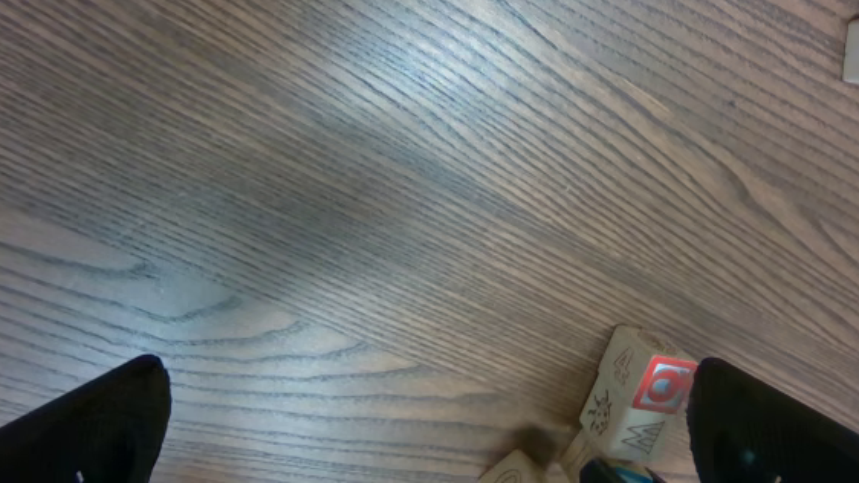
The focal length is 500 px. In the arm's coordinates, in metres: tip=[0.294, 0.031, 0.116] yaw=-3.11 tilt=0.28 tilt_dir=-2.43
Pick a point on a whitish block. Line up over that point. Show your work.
Whitish block: pixel (613, 385)
Going straight down, the gripper lands at: (356, 207)
Gap right in the image ≈ 0.127 m
Gap up in the image ≈ -0.098 m
Image right, in the arm's axes = (cos(yaw), sin(yaw)) = (cos(-3.11), sin(-3.11)) = (-1.000, -0.032)
Image up, in the arm's axes = (-sin(yaw), cos(yaw)) = (0.032, -1.000)
Move = gap right × image right + gap up × image up = 0.127 × (-1.000, -0.032) + (-0.098) × (0.032, -1.000) = (-0.130, 0.094) m
Target = tip + move = (0.294, 0.031) + (-0.130, 0.094) = (0.164, 0.125) m
Length of the move = √((-0.130)² + 0.094²) = 0.160 m
Lined up already (within 0.02 m)? 0.160 ≥ 0.02, so no
